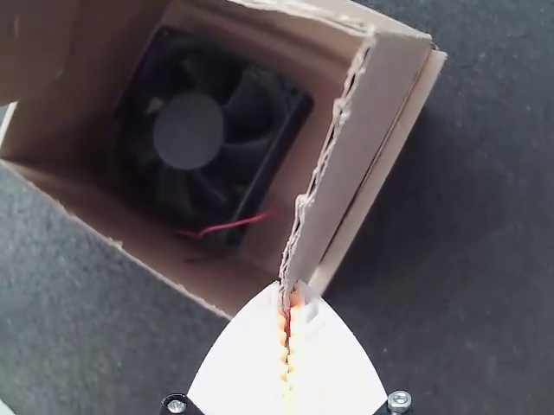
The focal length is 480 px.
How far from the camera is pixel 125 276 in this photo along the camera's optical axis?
0.28 m

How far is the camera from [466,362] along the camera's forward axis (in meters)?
0.24

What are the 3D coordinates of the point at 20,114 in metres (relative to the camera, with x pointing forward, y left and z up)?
(0.201, 0.133, 0.052)

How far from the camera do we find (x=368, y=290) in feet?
0.83

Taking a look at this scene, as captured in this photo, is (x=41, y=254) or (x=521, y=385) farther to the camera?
(x=41, y=254)

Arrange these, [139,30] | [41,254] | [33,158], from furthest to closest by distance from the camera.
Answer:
[41,254]
[139,30]
[33,158]

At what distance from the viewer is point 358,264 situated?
253mm

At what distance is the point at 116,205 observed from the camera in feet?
0.79

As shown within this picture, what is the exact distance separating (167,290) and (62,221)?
0.09 metres

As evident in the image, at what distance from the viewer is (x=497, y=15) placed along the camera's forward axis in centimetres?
23.1

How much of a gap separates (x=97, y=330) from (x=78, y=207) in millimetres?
120

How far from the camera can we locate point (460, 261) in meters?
0.24

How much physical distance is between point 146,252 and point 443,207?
0.15 meters

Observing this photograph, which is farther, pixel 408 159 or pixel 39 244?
pixel 39 244

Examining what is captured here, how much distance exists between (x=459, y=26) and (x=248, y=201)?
0.518 feet

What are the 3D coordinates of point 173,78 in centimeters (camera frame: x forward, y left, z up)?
(25.7, 6.3, 8.0)

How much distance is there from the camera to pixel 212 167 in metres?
0.25

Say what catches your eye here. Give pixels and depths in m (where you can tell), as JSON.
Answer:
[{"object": "thin red wire", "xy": [242, 221]}, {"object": "black square cooling fan", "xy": [202, 143], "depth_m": 0.246}]
